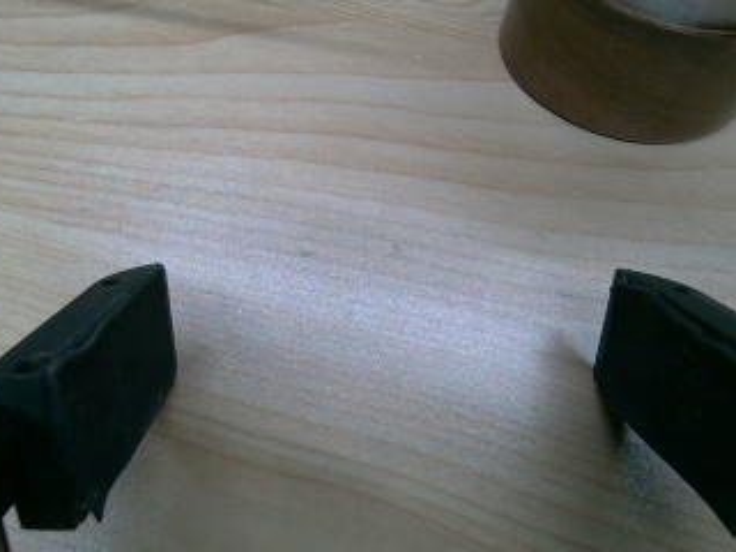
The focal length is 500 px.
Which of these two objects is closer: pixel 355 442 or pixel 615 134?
pixel 355 442

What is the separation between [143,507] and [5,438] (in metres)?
0.042

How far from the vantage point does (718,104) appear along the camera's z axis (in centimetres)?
12.0

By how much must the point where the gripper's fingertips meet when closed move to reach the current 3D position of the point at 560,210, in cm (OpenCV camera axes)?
(4.2, -2.2, 0.8)

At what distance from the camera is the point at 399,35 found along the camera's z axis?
0.145 metres

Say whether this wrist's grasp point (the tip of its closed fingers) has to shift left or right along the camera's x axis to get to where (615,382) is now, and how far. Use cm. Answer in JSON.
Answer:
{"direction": "right", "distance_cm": 3.9}

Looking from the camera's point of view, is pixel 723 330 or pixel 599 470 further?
pixel 599 470

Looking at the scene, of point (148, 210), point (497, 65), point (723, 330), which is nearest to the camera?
point (723, 330)

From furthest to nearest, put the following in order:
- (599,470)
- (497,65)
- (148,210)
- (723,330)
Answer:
1. (497,65)
2. (148,210)
3. (599,470)
4. (723,330)

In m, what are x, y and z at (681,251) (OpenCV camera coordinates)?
(0.071, -0.005, 0.117)

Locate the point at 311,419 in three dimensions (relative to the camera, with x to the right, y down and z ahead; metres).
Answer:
(-0.011, 0.028, 0.097)

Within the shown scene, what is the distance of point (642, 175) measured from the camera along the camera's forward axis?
0.126 metres

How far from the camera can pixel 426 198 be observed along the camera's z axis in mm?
120

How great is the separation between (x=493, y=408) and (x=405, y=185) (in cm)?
5.5

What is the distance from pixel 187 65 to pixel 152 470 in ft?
0.348

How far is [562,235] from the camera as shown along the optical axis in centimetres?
11.7

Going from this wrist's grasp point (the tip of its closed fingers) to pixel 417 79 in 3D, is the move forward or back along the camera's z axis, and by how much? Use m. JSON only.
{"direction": "forward", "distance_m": 0.025}

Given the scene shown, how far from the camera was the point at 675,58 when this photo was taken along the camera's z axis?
10.8cm

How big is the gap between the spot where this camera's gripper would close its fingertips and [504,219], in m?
0.035

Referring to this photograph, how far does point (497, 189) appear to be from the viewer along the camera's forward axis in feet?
0.401

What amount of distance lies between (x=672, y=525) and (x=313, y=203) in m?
0.095

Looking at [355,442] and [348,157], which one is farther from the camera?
[348,157]

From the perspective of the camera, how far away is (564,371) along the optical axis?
103 millimetres

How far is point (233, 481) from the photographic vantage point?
91mm

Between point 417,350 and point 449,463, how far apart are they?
22 mm

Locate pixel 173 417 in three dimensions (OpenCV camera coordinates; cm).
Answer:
(-3.8, 2.8, 9.6)
